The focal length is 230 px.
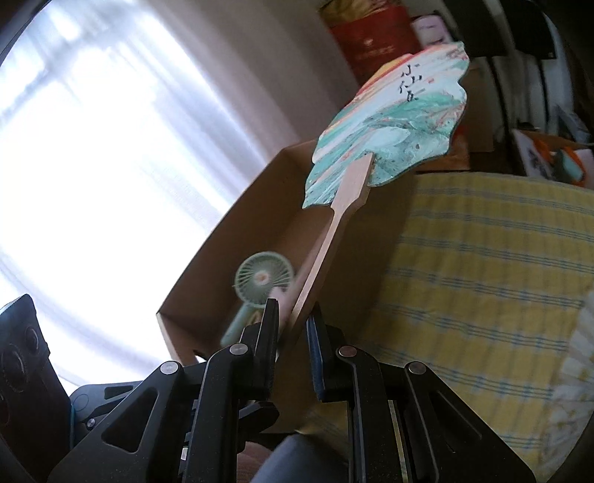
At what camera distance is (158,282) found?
42.4 centimetres

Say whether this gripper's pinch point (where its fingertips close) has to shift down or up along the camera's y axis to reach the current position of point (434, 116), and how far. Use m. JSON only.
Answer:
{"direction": "up", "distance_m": 0.108}

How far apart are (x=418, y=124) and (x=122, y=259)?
49.2 cm

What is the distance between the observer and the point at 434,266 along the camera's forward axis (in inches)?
8.84

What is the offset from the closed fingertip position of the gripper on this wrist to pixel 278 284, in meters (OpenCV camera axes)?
(-0.018, 0.014, 0.170)

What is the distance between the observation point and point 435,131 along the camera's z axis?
9.4 cm

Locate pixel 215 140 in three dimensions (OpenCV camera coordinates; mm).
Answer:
(-137, -188, 363)

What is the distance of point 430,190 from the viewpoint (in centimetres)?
28.9

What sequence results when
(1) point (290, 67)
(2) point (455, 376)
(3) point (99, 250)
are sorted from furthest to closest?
(1) point (290, 67) > (3) point (99, 250) > (2) point (455, 376)

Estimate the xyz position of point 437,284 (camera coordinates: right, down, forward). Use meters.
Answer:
(0.159, 0.042, 0.210)

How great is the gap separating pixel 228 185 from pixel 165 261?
0.673ft

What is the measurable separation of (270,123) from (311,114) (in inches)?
4.02

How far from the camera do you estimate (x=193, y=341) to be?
0.307m

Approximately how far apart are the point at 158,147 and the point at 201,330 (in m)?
0.336

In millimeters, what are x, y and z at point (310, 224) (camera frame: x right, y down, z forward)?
(34, -38, 402)

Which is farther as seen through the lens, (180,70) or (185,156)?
(185,156)

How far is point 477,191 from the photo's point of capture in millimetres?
234

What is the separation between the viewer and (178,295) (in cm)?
31.9

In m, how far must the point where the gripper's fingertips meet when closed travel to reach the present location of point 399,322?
0.145

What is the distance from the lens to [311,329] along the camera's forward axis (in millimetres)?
96

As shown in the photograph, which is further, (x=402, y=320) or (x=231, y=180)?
(x=231, y=180)

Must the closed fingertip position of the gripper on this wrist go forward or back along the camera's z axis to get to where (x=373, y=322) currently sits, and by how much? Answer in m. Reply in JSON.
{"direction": "forward", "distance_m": 0.100}

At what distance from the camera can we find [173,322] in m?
0.313

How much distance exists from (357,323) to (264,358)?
0.176m

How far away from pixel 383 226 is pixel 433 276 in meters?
0.081

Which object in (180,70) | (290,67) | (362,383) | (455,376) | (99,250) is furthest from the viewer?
(290,67)

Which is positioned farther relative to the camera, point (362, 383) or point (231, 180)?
point (231, 180)
